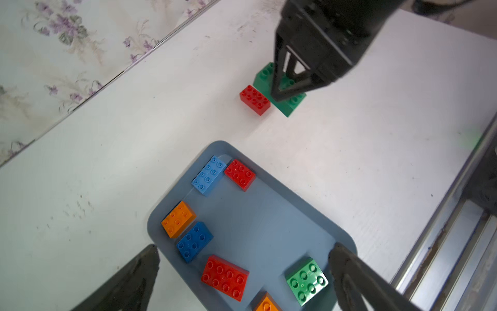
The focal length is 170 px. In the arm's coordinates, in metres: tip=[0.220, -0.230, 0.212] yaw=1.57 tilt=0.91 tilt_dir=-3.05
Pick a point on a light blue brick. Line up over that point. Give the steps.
Light blue brick: pixel (208, 175)
Going straight down, the gripper lands at: (260, 244)
Gap right in the picture ≈ -0.090 m
Gap up in the picture ≈ 0.106 m
Picture right, in the arm's axes = (cos(yaw), sin(yaw)) = (cos(1.57), sin(1.57)) = (0.001, 1.000)
Picture up, in the arm's axes = (-sin(yaw), cos(yaw)) = (-1.000, 0.001)
Move = gap right × picture right + gap up × picture up = -0.090 × (0.001, 1.000) + 0.106 × (-1.000, 0.001) = (-0.106, -0.090) m
New position = tip + move = (0.220, -0.230) + (-0.106, -0.090) = (0.114, -0.320) m
Length of the move = √((-0.106)² + (-0.090)²) = 0.139 m
Already lined up (within 0.02 m)? 0.139 ≥ 0.02, so no
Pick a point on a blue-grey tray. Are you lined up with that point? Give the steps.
Blue-grey tray: pixel (269, 215)
Going straight down, the gripper lands at: (260, 244)
Gap right in the picture ≈ 0.016 m
Gap up in the picture ≈ 0.042 m
Picture right, in the arm's axes = (cos(yaw), sin(yaw)) = (cos(1.57), sin(1.57)) = (0.001, 1.000)
Picture up, in the arm's axes = (-sin(yaw), cos(yaw)) = (-1.000, 0.001)
Move = gap right × picture right + gap up × picture up = 0.016 × (0.001, 1.000) + 0.042 × (-1.000, 0.001) = (-0.042, 0.016) m
New position = tip + move = (0.220, -0.230) + (-0.042, 0.016) = (0.178, -0.214) m
Length of the move = √((-0.042)² + 0.016²) = 0.045 m
Lined up (within 0.02 m)? 0.045 ≥ 0.02, so no
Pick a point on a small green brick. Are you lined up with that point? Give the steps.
Small green brick: pixel (307, 281)
Going straight down, the gripper lands at: (260, 244)
Gap right in the picture ≈ 0.062 m
Gap up in the picture ≈ -0.042 m
Picture right, in the arm's axes = (cos(yaw), sin(yaw)) = (cos(1.57), sin(1.57)) = (0.001, 1.000)
Picture up, in the arm's axes = (-sin(yaw), cos(yaw)) = (-1.000, 0.001)
Move = gap right × picture right + gap up × picture up = 0.062 × (0.001, 1.000) + (-0.042) × (-1.000, 0.001) = (0.042, 0.062) m
New position = tip + move = (0.220, -0.230) + (0.042, 0.062) = (0.262, -0.168) m
Length of the move = √(0.042² + 0.062²) = 0.075 m
Lined up (within 0.02 m)? 0.075 ≥ 0.02, so no
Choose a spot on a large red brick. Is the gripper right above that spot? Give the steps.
Large red brick: pixel (225, 277)
Going straight down, the gripper lands at: (260, 244)
Gap right in the picture ≈ -0.053 m
Gap up in the picture ≈ -0.040 m
Picture right, in the arm's axes = (cos(yaw), sin(yaw)) = (cos(1.57), sin(1.57)) = (0.001, 1.000)
Picture up, in the arm's axes = (-sin(yaw), cos(yaw)) = (-1.000, 0.001)
Move = gap right × picture right + gap up × picture up = -0.053 × (0.001, 1.000) + (-0.040) × (-1.000, 0.001) = (0.040, -0.053) m
New position = tip + move = (0.220, -0.230) + (0.040, -0.053) = (0.260, -0.283) m
Length of the move = √(0.040² + (-0.053)²) = 0.066 m
Lined up (within 0.02 m)? 0.066 ≥ 0.02, so no
